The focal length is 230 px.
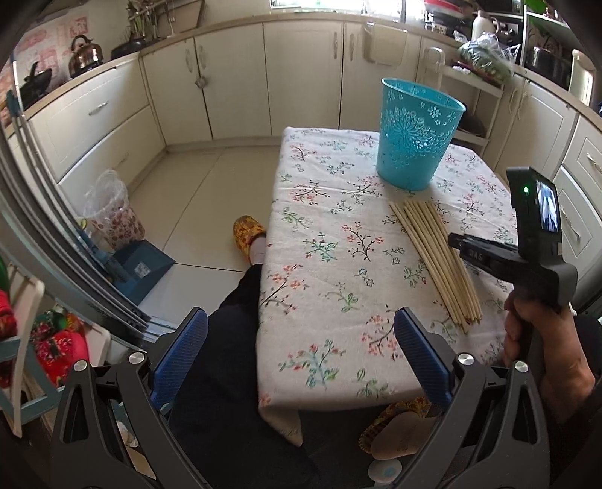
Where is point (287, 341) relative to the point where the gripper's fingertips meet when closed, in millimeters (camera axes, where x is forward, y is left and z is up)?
(67, 11, -53)

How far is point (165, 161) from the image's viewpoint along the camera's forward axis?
1.255 m

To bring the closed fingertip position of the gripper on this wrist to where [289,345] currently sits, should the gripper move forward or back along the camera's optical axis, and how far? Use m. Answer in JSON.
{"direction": "forward", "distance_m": 0.065}

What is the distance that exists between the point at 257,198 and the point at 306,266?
0.791 metres

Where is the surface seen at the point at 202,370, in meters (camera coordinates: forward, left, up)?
(0.220, 0.111, -0.143)

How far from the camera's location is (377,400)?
6.51 inches

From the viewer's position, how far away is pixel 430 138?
258mm

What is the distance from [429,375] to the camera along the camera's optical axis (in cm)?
6.9

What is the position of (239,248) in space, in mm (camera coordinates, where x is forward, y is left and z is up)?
(806, 214, -15)

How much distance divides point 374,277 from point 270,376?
0.483ft

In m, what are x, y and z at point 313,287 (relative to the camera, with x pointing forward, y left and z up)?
(0.235, -0.014, -0.044)

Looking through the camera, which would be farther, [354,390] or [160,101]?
[160,101]

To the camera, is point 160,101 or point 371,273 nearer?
point 371,273

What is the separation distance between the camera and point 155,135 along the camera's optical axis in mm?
1139

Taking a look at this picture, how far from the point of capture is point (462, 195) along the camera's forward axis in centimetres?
34.1

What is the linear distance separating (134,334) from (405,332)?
0.774 meters

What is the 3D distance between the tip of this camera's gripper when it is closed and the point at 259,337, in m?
0.095

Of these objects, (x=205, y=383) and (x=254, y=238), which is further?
(x=254, y=238)

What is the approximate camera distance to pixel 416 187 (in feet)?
1.111

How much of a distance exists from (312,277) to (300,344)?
7.4 cm

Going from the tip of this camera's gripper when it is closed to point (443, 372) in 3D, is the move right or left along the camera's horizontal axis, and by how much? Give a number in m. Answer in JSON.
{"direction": "right", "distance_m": 0.051}

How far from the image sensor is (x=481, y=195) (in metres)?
0.342

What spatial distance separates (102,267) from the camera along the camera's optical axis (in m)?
0.515

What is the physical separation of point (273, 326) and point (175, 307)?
0.618m

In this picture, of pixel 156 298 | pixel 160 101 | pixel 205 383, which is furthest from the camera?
pixel 160 101

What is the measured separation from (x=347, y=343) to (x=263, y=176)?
1008mm

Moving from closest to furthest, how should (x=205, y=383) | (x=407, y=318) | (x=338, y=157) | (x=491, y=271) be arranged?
(x=407, y=318) → (x=491, y=271) → (x=205, y=383) → (x=338, y=157)
